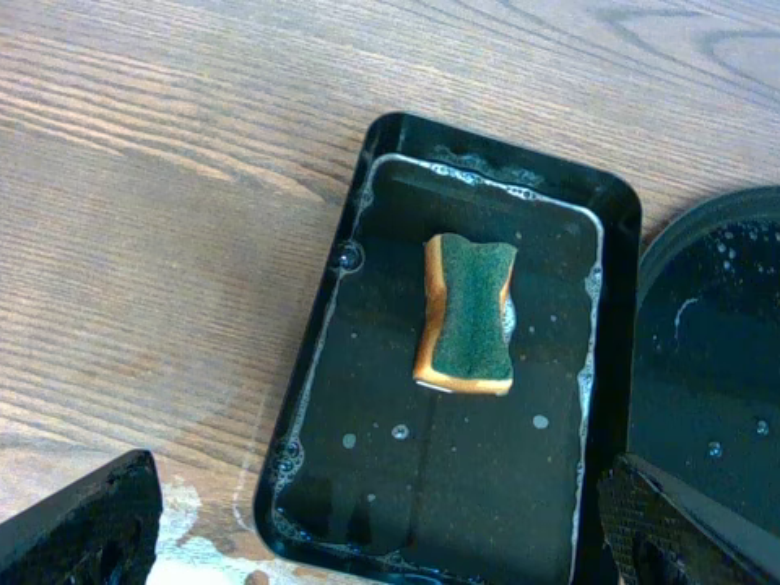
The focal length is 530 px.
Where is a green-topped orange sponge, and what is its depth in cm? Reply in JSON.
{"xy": [468, 317], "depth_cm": 30.5}
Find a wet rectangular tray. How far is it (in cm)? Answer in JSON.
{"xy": [379, 473], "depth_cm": 29.5}
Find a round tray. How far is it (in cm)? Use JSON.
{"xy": [769, 408], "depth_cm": 34.4}
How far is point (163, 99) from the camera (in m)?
0.366
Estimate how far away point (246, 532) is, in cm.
27.9
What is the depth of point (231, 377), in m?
0.306
